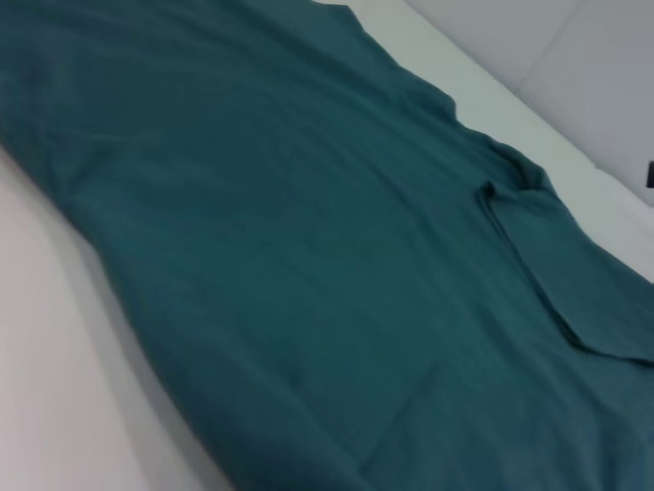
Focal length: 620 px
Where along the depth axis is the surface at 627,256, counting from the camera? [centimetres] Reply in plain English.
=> Along the camera's viewing axis, the surface at 627,256 is 64.8 cm out.
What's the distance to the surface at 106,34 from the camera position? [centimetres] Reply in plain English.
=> The z-distance from the camera to the surface at 106,34 is 42.8 cm.
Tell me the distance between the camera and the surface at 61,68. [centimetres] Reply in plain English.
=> The scene depth at the surface at 61,68 is 36.0 cm.
